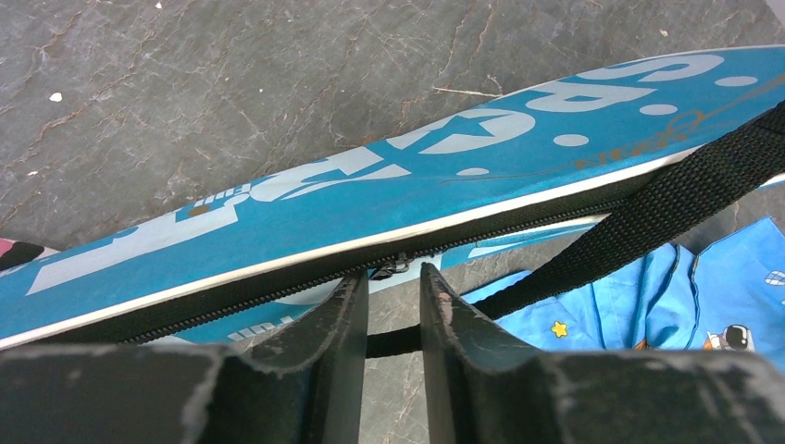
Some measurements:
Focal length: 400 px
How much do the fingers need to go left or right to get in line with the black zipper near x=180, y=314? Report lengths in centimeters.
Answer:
left by 7.5 centimetres
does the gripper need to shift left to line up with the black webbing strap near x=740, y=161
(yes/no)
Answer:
no
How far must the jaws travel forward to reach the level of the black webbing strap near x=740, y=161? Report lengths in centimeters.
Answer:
1.0 centimetres
